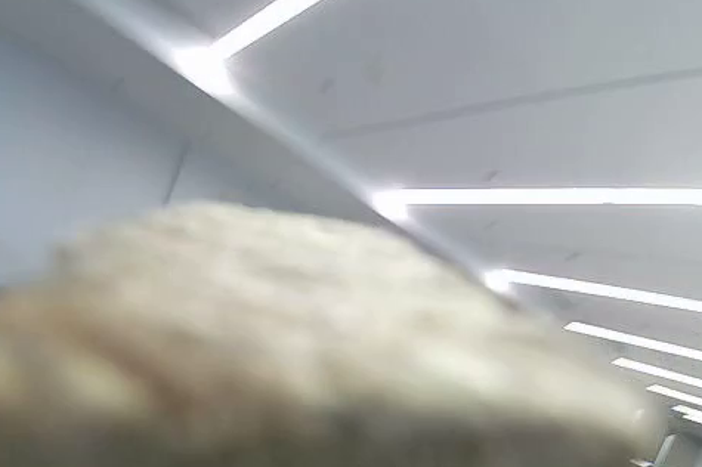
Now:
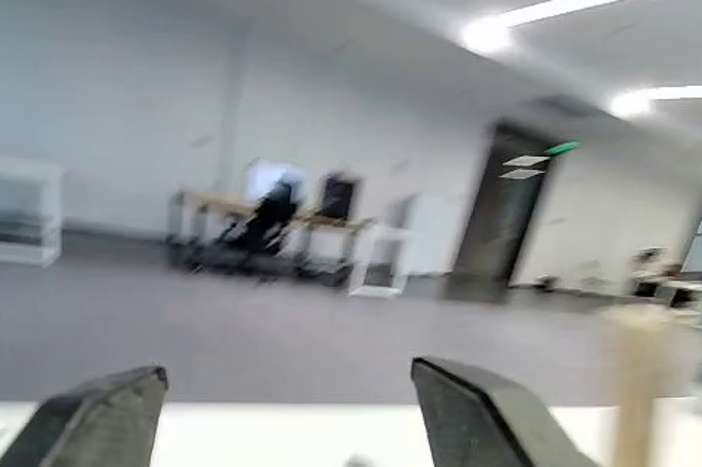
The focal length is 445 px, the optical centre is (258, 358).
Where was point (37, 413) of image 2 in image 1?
on the gripper
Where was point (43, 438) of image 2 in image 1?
on the gripper
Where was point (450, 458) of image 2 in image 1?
on the gripper
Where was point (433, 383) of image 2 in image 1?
on the gripper
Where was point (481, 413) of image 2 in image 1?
on the gripper
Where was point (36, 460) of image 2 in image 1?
on the gripper
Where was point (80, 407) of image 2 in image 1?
on the gripper
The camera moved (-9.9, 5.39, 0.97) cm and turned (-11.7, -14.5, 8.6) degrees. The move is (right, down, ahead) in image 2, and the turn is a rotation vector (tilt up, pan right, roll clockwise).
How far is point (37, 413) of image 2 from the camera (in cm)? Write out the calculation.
Same point in image 1: it moves with the camera, so can't triangulate
Estimated depth ≈ 6.9 cm
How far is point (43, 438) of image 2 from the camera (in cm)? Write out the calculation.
Same point in image 1: it moves with the camera, so can't triangulate
Estimated depth ≈ 6.4 cm
